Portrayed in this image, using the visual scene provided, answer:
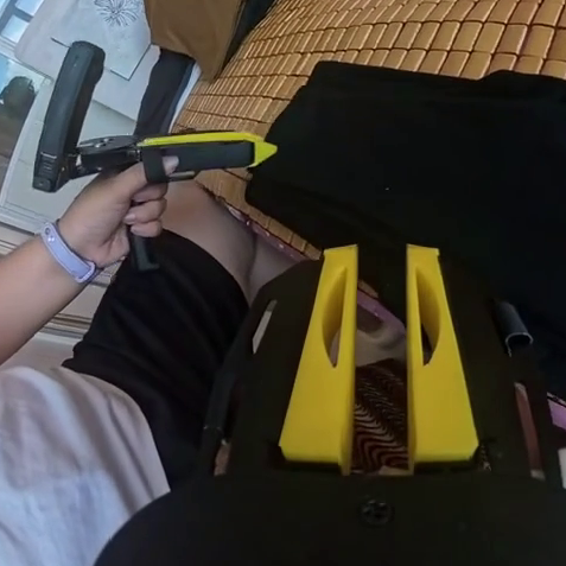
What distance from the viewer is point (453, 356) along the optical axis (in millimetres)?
70

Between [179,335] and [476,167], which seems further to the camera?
[179,335]

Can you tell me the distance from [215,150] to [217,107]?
1.231 ft

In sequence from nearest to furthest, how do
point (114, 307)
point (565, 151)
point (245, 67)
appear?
point (565, 151) < point (114, 307) < point (245, 67)

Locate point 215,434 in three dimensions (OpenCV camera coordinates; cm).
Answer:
(-1.6, 3.3, 7.1)

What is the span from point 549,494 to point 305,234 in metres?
0.283

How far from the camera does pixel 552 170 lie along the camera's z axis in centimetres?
14.8

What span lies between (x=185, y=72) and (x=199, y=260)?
544 mm

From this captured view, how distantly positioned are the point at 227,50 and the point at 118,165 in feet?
1.582

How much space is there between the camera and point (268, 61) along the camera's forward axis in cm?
46.7

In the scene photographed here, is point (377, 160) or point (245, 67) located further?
point (245, 67)

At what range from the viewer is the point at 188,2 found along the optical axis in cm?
52.7

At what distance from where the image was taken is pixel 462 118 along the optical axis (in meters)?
0.197

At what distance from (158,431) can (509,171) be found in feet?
1.046

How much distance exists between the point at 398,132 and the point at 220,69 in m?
0.520

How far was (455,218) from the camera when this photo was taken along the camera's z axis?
0.193m

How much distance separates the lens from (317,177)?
29.8cm

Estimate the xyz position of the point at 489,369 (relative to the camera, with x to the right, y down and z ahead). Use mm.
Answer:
(45, 21, 65)

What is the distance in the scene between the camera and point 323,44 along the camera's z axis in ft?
1.202

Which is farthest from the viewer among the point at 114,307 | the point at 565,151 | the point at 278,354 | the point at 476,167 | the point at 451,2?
the point at 114,307

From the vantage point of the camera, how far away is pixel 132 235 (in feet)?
0.933

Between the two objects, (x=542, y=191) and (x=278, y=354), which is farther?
(x=542, y=191)

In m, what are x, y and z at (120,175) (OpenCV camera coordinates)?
(-0.131, -0.079, 0.244)
